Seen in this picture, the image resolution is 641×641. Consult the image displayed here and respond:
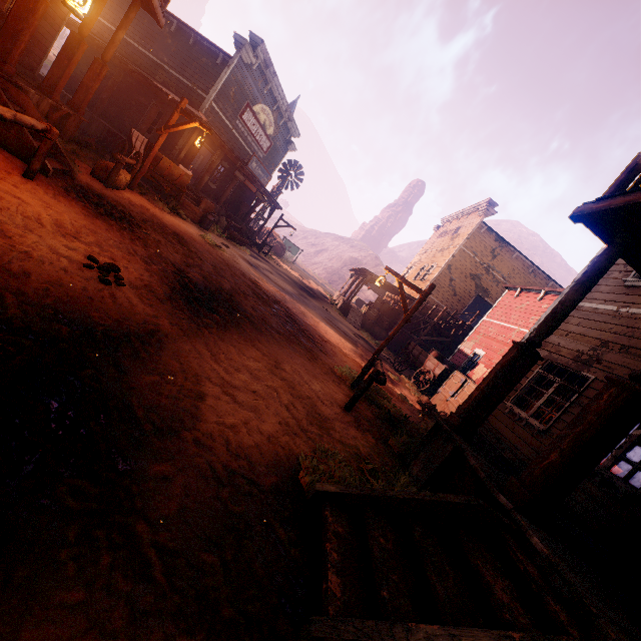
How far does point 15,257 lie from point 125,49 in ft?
65.7

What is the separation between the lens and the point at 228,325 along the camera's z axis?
18.2 feet

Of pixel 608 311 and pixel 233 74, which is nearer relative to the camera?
pixel 608 311

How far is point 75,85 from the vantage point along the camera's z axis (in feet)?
55.5

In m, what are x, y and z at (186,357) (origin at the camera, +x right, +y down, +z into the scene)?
(-1.53, 0.42, 3.66)

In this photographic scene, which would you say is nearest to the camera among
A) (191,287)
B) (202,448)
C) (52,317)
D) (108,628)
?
(108,628)

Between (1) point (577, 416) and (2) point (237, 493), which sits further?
(1) point (577, 416)

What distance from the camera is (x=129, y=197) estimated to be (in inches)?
365

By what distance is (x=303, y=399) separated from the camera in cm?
487

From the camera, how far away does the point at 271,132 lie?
870 inches

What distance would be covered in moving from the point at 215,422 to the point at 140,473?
3.16 ft

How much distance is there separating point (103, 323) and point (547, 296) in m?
16.6

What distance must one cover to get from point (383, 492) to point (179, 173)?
1226 cm

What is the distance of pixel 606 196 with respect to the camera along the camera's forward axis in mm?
4375

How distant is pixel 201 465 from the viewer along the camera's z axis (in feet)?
7.89

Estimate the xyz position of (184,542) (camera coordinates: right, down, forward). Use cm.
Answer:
(-78, 128, 185)

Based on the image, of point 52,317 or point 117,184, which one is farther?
point 117,184

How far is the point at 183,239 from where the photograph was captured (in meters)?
9.30

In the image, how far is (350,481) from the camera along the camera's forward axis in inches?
139

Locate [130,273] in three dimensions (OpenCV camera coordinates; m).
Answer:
(-2.75, -0.67, 4.64)

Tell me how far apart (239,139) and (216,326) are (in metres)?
18.7

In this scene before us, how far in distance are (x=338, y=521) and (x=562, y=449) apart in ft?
7.91

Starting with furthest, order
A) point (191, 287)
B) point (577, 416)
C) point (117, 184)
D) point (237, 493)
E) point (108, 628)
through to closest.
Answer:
point (117, 184)
point (191, 287)
point (577, 416)
point (237, 493)
point (108, 628)
